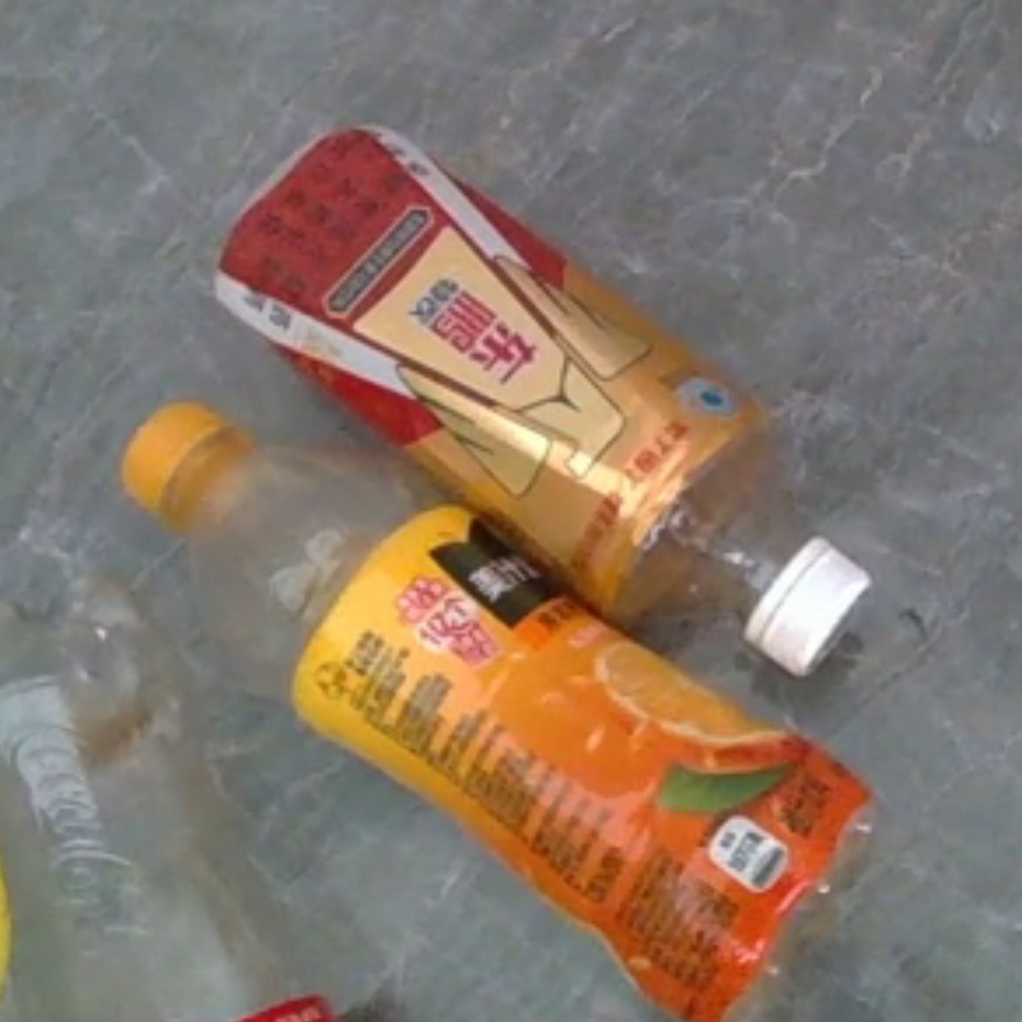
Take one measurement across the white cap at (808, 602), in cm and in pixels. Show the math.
Physical span ≈ 2.9 cm
Edge pixels: (771, 659), (841, 554)
Span in the image = sqrt((841 - 771)^2 + (659 - 554)^2) = 126 px
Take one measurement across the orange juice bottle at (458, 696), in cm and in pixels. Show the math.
Physical span ≈ 5.7 cm
Edge pixels: (400, 783), (543, 571)
Span in the image = sqrt((543 - 400)^2 + (783 - 571)^2) = 256 px
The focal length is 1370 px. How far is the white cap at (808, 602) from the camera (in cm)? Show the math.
Distance = focal length * physical span / span in the image = 1370 * 2.9 / 126 = 31.5 cm
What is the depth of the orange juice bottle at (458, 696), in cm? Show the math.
Distance = focal length * physical span / span in the image = 1370 * 5.7 / 256 = 30.5 cm
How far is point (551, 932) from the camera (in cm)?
33.3
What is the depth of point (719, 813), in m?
0.280
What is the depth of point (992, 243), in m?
0.400
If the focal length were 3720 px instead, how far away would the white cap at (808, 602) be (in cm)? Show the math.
Distance = focal length * physical span / span in the image = 3720 * 2.9 / 126 = 85.6 cm
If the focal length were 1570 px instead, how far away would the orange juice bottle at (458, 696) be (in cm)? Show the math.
Distance = focal length * physical span / span in the image = 1570 * 5.7 / 256 = 35.0 cm
